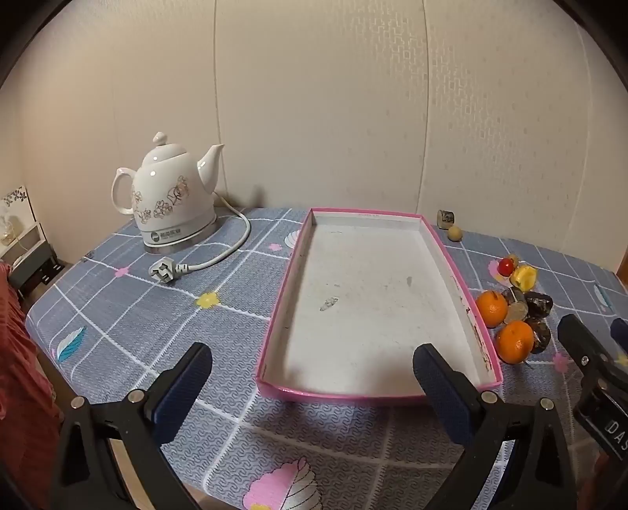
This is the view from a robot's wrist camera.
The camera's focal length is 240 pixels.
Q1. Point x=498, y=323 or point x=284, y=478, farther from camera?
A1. I think point x=498, y=323.

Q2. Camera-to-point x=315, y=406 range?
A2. The camera is 161 mm from point x=315, y=406.

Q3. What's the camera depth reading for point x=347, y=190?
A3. Roughly 425 mm from the viewpoint.

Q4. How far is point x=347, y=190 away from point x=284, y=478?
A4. 431 mm

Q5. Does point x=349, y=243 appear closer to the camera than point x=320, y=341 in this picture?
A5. no

